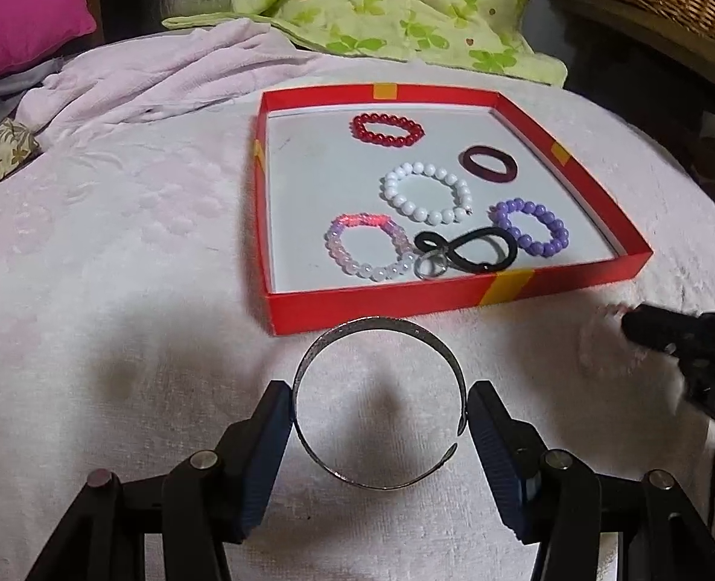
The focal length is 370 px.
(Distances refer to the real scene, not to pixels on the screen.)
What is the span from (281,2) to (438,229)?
2.498 ft

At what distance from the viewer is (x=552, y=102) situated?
50.0 cm

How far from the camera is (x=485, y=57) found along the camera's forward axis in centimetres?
56.5

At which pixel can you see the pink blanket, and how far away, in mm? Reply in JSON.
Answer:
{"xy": [106, 241], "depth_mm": 220}

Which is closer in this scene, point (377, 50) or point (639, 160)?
point (639, 160)

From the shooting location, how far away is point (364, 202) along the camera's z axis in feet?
0.815

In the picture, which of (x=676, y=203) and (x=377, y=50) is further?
(x=377, y=50)

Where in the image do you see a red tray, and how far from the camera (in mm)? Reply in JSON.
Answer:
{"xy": [499, 297], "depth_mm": 196}

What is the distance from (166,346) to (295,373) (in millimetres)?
75

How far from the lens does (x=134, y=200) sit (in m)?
0.251

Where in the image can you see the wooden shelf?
(696,55)

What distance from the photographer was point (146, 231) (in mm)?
228

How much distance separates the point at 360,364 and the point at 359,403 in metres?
0.021

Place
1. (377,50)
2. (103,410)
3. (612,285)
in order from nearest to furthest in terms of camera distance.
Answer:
(103,410), (612,285), (377,50)

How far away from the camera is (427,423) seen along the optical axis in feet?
0.523

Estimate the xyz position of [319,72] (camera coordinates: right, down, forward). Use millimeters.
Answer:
(-61, -327, 486)

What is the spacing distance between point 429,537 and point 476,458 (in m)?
0.042

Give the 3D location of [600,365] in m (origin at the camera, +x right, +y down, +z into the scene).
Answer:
(0.140, 0.044, 0.178)

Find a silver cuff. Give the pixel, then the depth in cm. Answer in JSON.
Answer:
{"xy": [378, 355], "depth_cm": 18.1}

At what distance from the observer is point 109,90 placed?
0.368m

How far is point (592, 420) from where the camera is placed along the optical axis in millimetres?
158
